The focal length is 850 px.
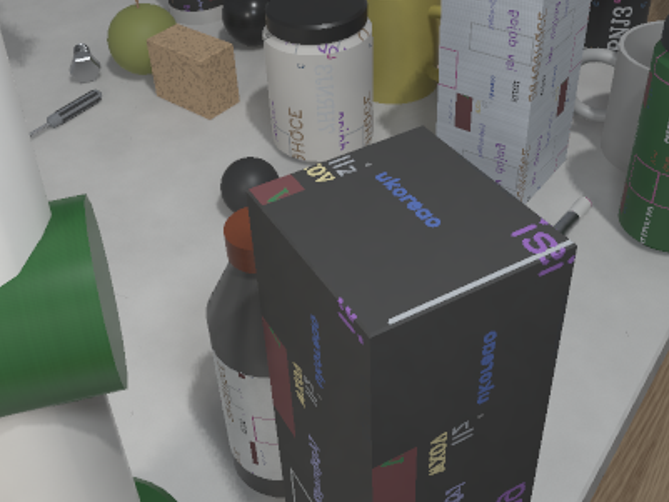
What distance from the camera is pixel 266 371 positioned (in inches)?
14.52

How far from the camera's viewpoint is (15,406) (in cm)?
25.8

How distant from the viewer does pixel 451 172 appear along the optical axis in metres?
0.277

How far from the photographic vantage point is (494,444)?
0.293 metres

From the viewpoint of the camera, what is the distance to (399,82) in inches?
27.41

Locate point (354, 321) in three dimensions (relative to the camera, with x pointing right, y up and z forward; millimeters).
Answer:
(5, -19, 230)

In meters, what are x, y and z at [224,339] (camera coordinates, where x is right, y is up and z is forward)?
(-0.048, -0.038, 0.366)

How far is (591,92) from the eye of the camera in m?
0.710

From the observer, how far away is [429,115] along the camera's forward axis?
2.276 feet

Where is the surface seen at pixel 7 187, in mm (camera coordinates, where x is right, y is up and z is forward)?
(-94, 18, 236)

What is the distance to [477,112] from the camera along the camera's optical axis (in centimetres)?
56.5

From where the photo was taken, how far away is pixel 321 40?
0.579 meters
